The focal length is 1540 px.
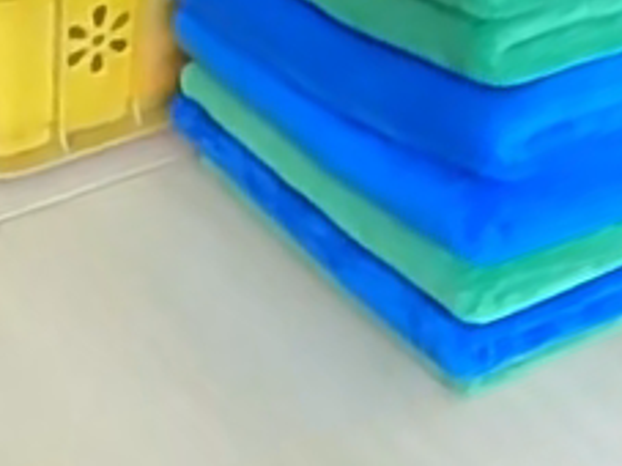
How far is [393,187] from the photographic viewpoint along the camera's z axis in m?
0.516

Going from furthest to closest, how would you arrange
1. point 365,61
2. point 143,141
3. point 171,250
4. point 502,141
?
point 143,141 > point 171,250 > point 365,61 > point 502,141

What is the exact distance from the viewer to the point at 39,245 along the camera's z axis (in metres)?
0.588

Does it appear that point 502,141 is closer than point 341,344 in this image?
Yes

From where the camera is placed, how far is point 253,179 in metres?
0.581

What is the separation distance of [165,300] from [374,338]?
0.252ft

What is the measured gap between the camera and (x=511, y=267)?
50.7cm

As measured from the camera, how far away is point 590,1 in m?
0.486

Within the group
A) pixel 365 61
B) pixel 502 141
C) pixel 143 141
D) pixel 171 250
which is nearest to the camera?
pixel 502 141

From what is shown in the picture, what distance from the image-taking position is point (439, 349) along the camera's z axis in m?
0.524

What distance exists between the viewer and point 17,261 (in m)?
0.580

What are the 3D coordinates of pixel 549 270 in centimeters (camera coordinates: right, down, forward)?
(7.8, 1.2, 52.0)

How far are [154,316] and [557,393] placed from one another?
145mm

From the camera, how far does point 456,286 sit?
507 millimetres

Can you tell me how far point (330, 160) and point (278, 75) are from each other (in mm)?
39

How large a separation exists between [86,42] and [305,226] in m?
0.125

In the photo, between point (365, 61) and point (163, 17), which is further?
point (163, 17)

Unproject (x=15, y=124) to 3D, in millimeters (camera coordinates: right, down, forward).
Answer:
(-119, -43, 613)

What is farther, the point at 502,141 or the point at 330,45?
the point at 330,45

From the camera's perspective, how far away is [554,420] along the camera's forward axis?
1.787 ft

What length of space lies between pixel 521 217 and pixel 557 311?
6.0 cm

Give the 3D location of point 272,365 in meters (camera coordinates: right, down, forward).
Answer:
(-0.014, 0.047, 0.546)
